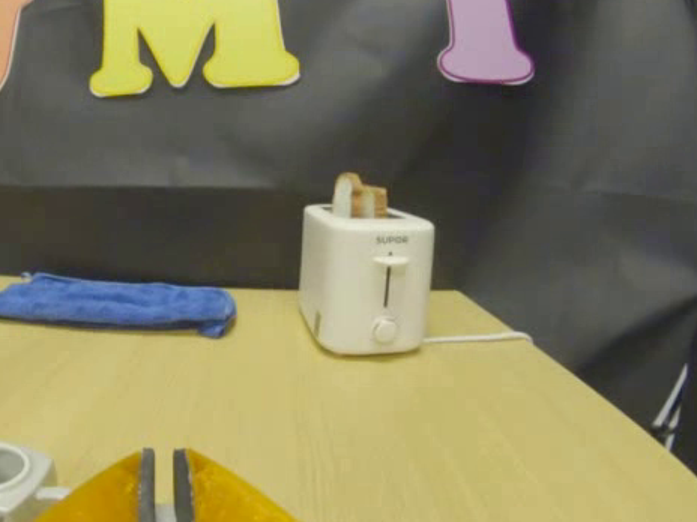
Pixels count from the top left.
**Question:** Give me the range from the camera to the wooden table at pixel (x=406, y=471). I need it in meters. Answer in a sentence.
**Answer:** The depth of the wooden table at pixel (x=406, y=471) is 0.324 m.

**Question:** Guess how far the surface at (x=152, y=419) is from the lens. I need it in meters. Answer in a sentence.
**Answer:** In camera coordinates, the surface at (x=152, y=419) has a depth of 0.356 m.

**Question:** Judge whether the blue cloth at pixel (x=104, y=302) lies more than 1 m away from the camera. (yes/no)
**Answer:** no

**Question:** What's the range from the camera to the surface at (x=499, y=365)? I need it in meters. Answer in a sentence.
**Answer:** By my estimate, the surface at (x=499, y=365) is 0.531 m from the camera.

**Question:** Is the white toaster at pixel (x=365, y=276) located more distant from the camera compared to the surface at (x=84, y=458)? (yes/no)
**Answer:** yes

